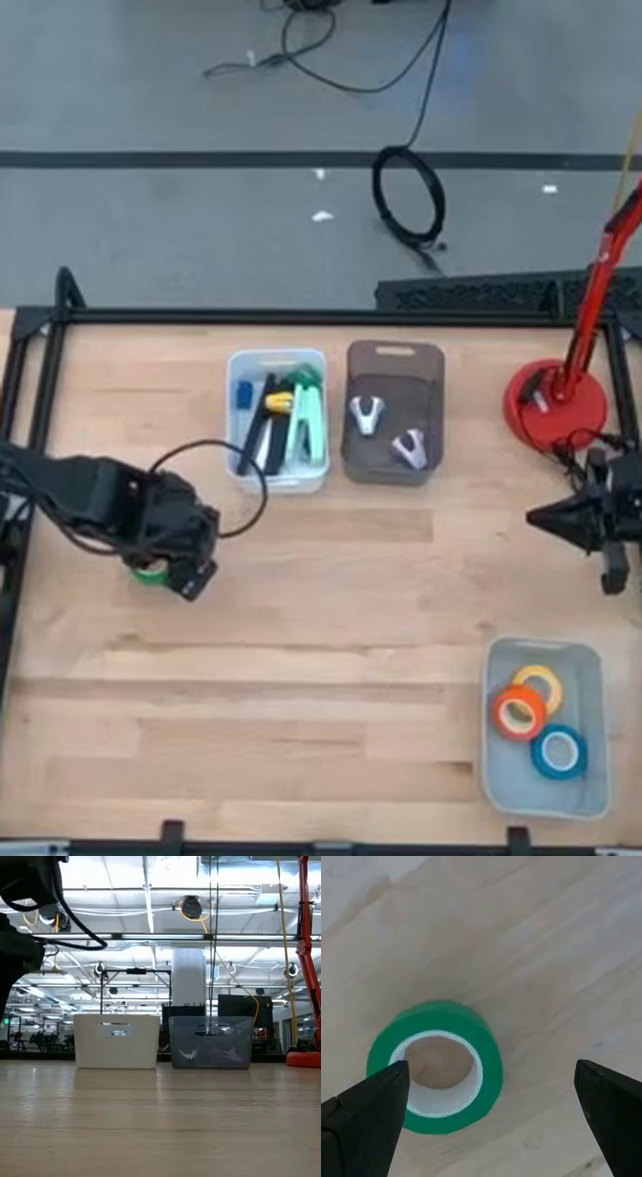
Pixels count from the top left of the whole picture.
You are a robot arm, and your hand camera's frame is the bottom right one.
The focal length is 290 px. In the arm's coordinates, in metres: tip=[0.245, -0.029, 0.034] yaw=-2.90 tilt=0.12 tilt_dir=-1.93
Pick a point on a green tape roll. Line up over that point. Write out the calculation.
Green tape roll: pixel (435, 1067)
Spot straight below the gripper: (484, 1051)
Offset right in the picture ≈ -0.023 m
Offset up in the picture ≈ -0.019 m
Picture right, in the arm's axes = (cos(yaw), sin(yaw)) = (cos(-2.90), sin(-2.90)) = (-0.971, -0.239)
Picture up, in the arm's axes = (-sin(yaw), cos(yaw)) = (0.239, -0.971)
Move = offset right × picture right + offset up × picture up = -0.023 × (-0.971, -0.239) + (-0.019) × (0.239, -0.971) = (0.018, 0.024) m
Target = tip + move = (0.245, -0.029) + (0.018, 0.024) = (0.263, -0.005) m
Length of the move = √(0.018² + 0.024²) = 0.030 m
Lined up before the move (within 0.02 m)? 0.030 ≥ 0.02, so no
